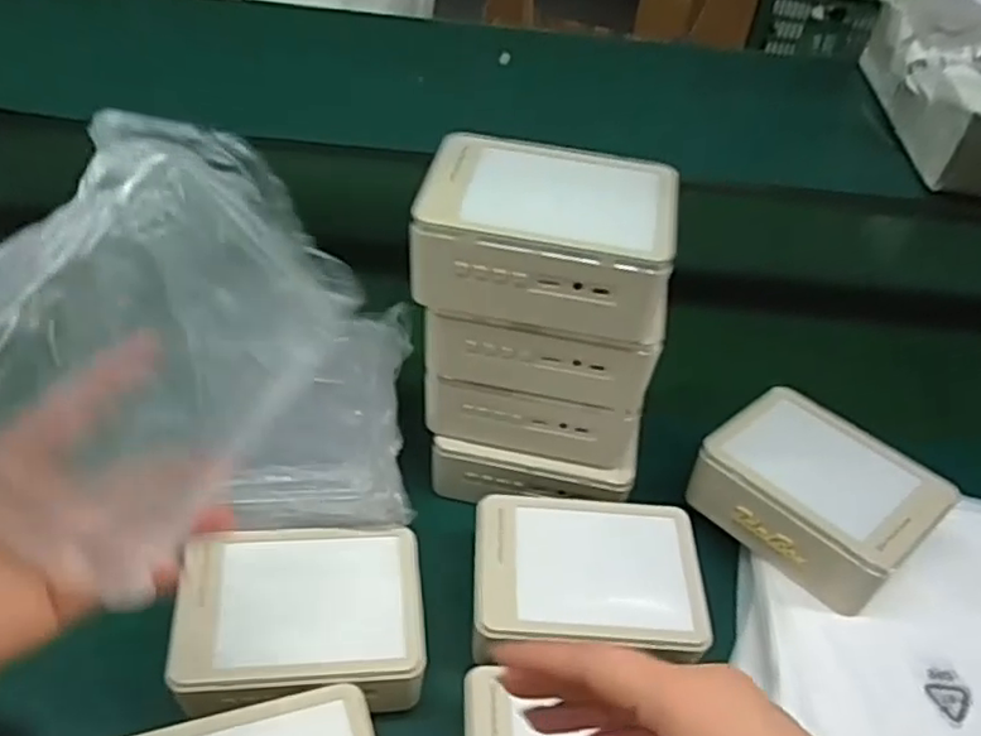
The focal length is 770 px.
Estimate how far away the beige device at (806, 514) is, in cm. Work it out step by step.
Endpoints: (723, 423), (907, 558)
Actual size ~ 15.9 cm
Size in the image = sqrt((907 - 723)**2 + (558 - 423)**2) = 228 px
Distance from the camera = focal length * actual size / size in the image = 770 * 15.9 / 228 = 53.7 cm
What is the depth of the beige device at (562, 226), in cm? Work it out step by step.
Endpoints: (411, 213), (675, 257)
Actual size ~ 15.7 cm
Size in the image = sqrt((675 - 411)**2 + (257 - 213)**2) = 268 px
Distance from the camera = focal length * actual size / size in the image = 770 * 15.7 / 268 = 45.1 cm
